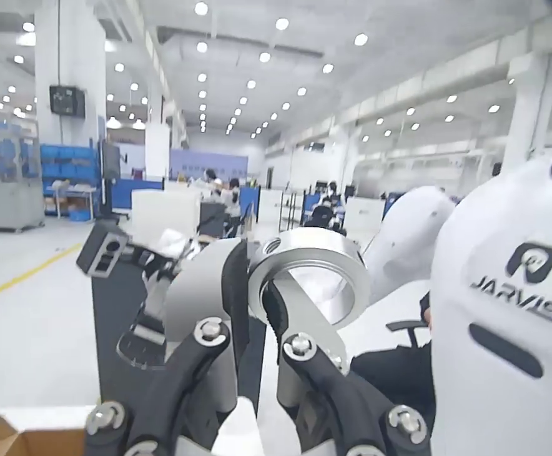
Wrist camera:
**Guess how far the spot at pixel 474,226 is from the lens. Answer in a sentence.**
Its depth is about 31 cm.

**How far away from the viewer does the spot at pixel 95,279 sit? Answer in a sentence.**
That's 113 cm.

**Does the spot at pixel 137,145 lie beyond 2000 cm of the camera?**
no

